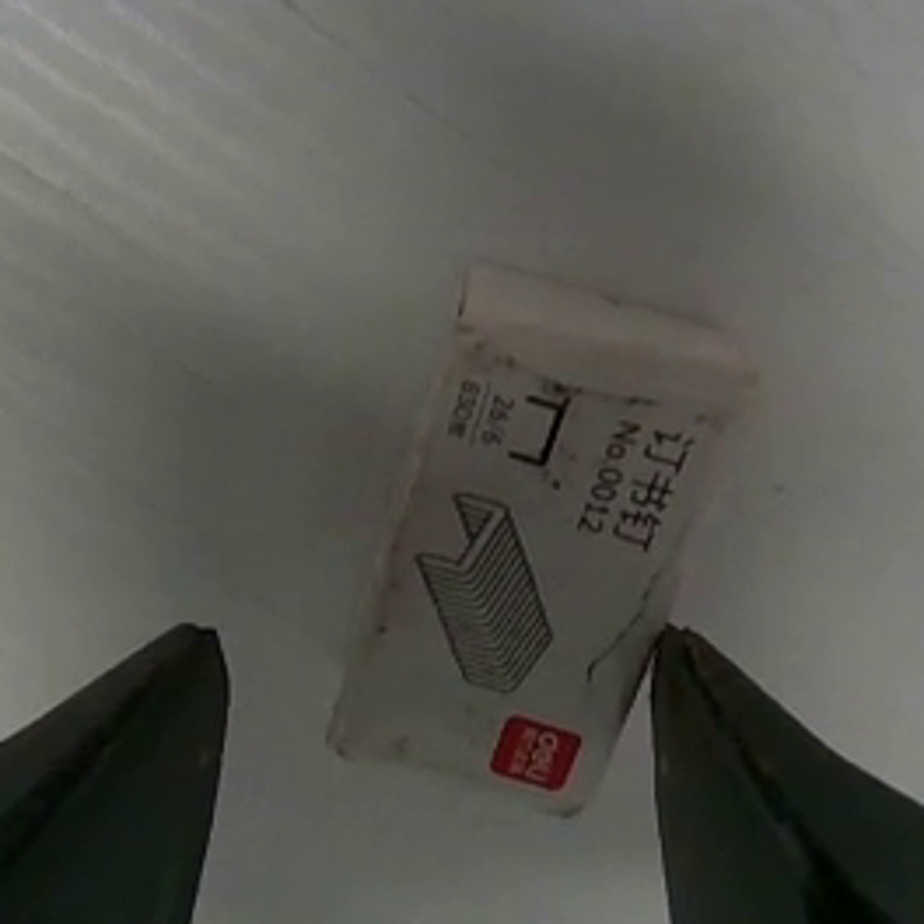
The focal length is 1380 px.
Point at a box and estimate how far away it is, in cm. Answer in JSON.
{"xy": [582, 411], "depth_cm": 12.8}
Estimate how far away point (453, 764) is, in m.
0.151
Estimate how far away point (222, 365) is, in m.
0.143
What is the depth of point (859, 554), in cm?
15.4
